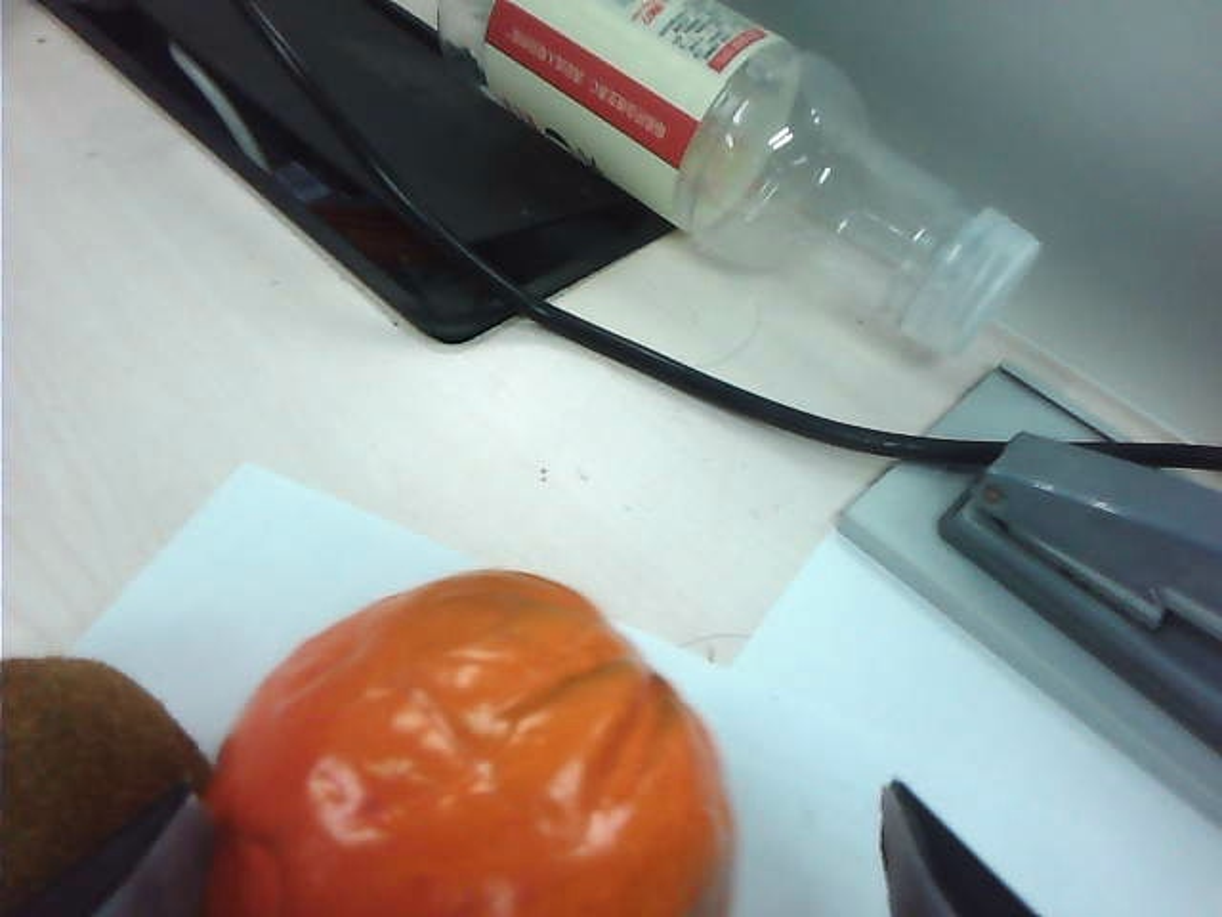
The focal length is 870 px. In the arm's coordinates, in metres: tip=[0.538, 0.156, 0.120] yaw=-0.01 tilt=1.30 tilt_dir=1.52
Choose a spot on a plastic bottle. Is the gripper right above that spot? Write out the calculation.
Plastic bottle: at (736, 113)
Where the gripper would land: (541, 793)
Offset right in the picture ≈ 0.040 m
Offset up in the picture ≈ 0.206 m
Picture right, in the arm's axes = (cos(yaw), sin(yaw)) = (cos(-0.01), sin(-0.01)) = (1.000, -0.010)
Picture up, in the arm's axes = (-sin(yaw), cos(yaw)) = (0.010, 1.000)
Move = offset right × picture right + offset up × picture up = 0.040 × (1.000, -0.010) + 0.206 × (0.010, 1.000) = (0.042, 0.206) m
New position = tip + move = (0.538, 0.156) + (0.042, 0.206) = (0.580, 0.362) m
Distance to move = √(0.042² + 0.206²) = 0.210 m
Lined up (within 0.02 m)? 0.210 ≥ 0.02, so no
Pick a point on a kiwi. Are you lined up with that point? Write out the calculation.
Kiwi: at (75, 763)
Where the gripper would land: (541, 793)
Offset right in the picture ≈ -0.063 m
Offset up in the picture ≈ 0.011 m
Picture right, in the arm's axes = (cos(yaw), sin(yaw)) = (cos(-0.01), sin(-0.01)) = (1.000, -0.010)
Picture up, in the arm's axes = (-sin(yaw), cos(yaw)) = (0.010, 1.000)
Move = offset right × picture right + offset up × picture up = -0.063 × (1.000, -0.010) + 0.011 × (0.010, 1.000) = (-0.063, 0.012) m
New position = tip + move = (0.538, 0.156) + (-0.063, 0.012) = (0.475, 0.168) m
Distance to move = √((-0.063)² + 0.012²) = 0.064 m
Lined up (within 0.02 m)? 0.064 ≥ 0.02, so no
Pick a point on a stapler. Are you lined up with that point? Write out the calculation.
Stapler: at (1108, 554)
Where the gripper would land: (541, 793)
Offset right in the picture ≈ 0.126 m
Offset up in the picture ≈ 0.083 m
Picture right, in the arm's axes = (cos(yaw), sin(yaw)) = (cos(-0.01), sin(-0.01)) = (1.000, -0.010)
Picture up, in the arm's axes = (-sin(yaw), cos(yaw)) = (0.010, 1.000)
Move = offset right × picture right + offset up × picture up = 0.126 × (1.000, -0.010) + 0.083 × (0.010, 1.000) = (0.127, 0.082) m
New position = tip + move = (0.538, 0.156) + (0.127, 0.082) = (0.665, 0.238) m
Distance to move = √(0.127² + 0.082²) = 0.151 m
Lined up (within 0.02 m)? 0.151 ≥ 0.02, so no
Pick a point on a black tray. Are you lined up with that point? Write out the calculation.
Black tray: at (415, 186)
Where the gripper would land: (541, 793)
Offset right in the picture ≈ -0.052 m
Offset up in the picture ≈ 0.208 m
Picture right, in the arm's axes = (cos(yaw), sin(yaw)) = (cos(-0.01), sin(-0.01)) = (1.000, -0.010)
Picture up, in the arm's axes = (-sin(yaw), cos(yaw)) = (0.010, 1.000)
Move = offset right × picture right + offset up × picture up = -0.052 × (1.000, -0.010) + 0.208 × (0.010, 1.000) = (-0.050, 0.209) m
New position = tip + move = (0.538, 0.156) + (-0.050, 0.209) = (0.488, 0.365) m
Distance to move = √((-0.050)² + 0.209²) = 0.215 m
Lined up (within 0.02 m)? 0.215 ≥ 0.02, so no
